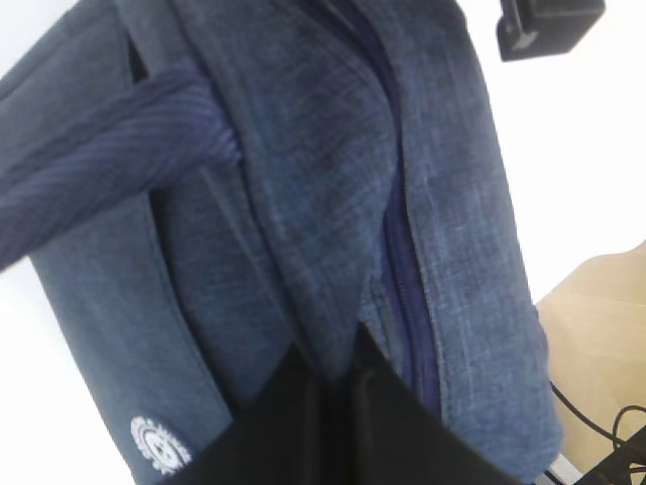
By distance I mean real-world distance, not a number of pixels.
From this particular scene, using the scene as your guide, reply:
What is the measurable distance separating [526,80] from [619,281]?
1.076 m

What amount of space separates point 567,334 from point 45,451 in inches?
48.50

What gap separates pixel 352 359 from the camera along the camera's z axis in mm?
97

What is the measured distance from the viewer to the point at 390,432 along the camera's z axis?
73 mm

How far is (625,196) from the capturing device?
1.481 feet

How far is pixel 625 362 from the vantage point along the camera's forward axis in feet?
4.232

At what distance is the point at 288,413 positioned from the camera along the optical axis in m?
0.079

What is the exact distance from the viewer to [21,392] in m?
0.338

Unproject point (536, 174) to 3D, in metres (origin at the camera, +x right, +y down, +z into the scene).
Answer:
(0.184, -0.044, 0.430)

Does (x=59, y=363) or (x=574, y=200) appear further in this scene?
(x=574, y=200)

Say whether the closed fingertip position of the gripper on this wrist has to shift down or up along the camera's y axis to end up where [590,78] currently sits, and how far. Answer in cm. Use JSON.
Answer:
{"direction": "up", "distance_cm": 16.2}

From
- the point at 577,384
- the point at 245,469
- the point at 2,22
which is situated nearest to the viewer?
the point at 245,469

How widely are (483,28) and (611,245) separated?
0.728 feet

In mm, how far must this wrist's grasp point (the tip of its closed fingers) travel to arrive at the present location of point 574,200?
390

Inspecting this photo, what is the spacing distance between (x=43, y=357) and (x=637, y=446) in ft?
1.769

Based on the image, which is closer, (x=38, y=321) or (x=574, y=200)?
(x=38, y=321)

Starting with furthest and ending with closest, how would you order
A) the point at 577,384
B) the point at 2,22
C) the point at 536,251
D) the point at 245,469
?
the point at 577,384 → the point at 536,251 → the point at 2,22 → the point at 245,469

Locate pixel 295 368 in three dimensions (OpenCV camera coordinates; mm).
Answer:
(-5, 27, 94)

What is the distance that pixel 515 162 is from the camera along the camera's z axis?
42.5 cm

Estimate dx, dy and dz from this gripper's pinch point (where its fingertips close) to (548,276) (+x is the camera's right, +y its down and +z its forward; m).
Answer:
(0.193, 0.012, 0.313)

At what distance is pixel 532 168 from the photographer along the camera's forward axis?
16.89 inches

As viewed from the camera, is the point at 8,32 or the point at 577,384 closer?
the point at 8,32

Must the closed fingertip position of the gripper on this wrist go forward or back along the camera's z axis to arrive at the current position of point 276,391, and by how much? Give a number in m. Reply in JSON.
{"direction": "back", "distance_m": 0.035}

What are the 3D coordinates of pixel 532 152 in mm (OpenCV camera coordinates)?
(180, -63, 429)

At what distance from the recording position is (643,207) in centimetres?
45.6

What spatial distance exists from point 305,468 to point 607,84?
0.485 meters

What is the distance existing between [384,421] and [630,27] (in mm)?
506
